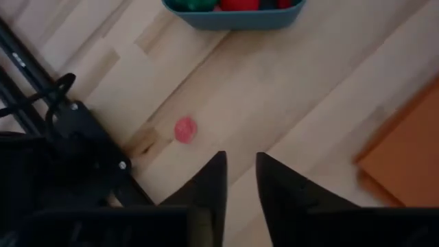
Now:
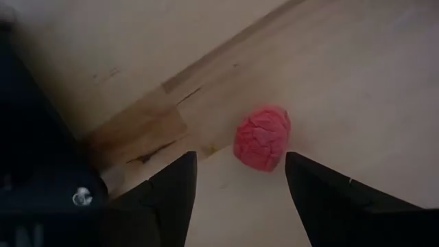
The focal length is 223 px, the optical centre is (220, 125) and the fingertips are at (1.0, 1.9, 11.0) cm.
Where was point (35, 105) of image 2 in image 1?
[103, 136]
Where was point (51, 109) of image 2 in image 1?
[108, 136]
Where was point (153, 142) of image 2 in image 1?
[148, 143]
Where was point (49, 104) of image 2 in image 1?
[107, 135]
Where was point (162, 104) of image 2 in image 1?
[148, 127]
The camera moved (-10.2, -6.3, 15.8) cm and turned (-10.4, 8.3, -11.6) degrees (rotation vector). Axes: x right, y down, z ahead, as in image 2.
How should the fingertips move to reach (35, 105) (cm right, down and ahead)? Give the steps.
Match in image 1: (103, 136)
Lens distortion: small
Without the rotation = (103, 136) rotated by (10.4, -8.3, 11.6) degrees = (60, 64)
Shift in y = 64 - 105 = -41 px
Pixels from centre = 64 - 125 = -61 px
Depth = (focal length * move down - pixels from centre * move ahead) / shift = (223 * (-6.3) - (-61) * 15.8) / (-41) = (-1404.9 - (-963.8)) / (-41) = -441.1 / (-41) = 10.8 cm
Right of the camera: about -9.2 cm
Down from the camera: about -1.0 cm
From the fingertips = (right, down, depth) - fingertips = (-9.2, -1.0, 10.8) - (1.0, 1.9, 11.0) = (-10.2, -2.9, -0.2) cm
Between the fingers? no
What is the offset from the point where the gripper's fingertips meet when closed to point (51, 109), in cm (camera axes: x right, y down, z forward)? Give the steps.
Match in image 1: (108, 136)
Lens distortion: small
Without the rotation = (108, 136) rotated by (10.4, -8.3, 11.6) degrees = (66, 66)
Shift in y = 66 - 109 = -43 px
Pixels from centre = 66 - 125 = -59 px
Depth = (focal length * move down - pixels from centre * move ahead) / shift = (223 * (-6.3) - (-59) * 15.8) / (-43) = (-1404.9 - (-932.2)) / (-43) = -472.7 / (-43) = 11.0 cm
Right of the camera = (x - centre x) * depth / focal length = (51 - 220) * 11.0 / 223 = -8.3 cm
Down from the camera = (y - centre y) * depth / focal length = (109 - 125) * 11.0 / 223 = -0.8 cm
From the fingertips = (right, down, depth) - fingertips = (-8.3, -0.8, 11.0) - (1.0, 1.9, 11.0) = (-9.3, -2.7, 0.0) cm
Between the fingers? no
